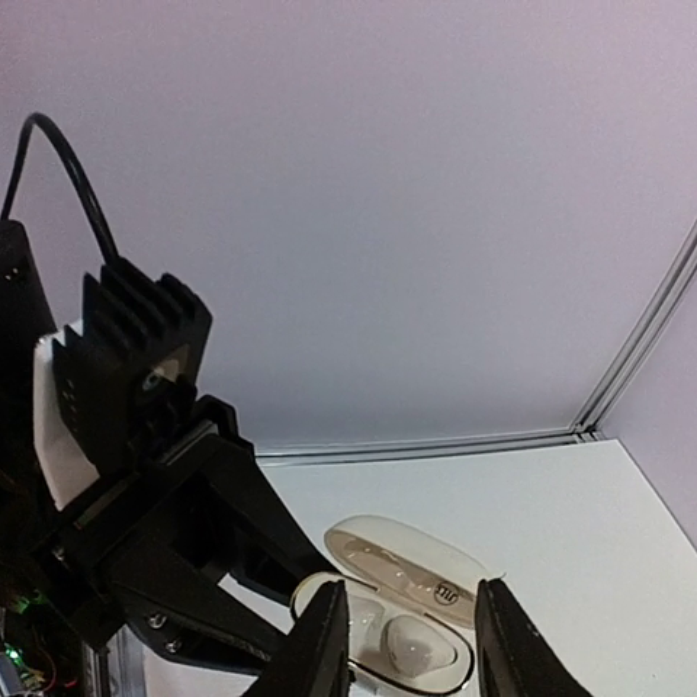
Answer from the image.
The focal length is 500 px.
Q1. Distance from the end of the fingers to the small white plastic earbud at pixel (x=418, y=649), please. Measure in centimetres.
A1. 2.7 cm away.

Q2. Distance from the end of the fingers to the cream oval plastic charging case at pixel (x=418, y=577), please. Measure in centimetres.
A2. 3.0 cm away.

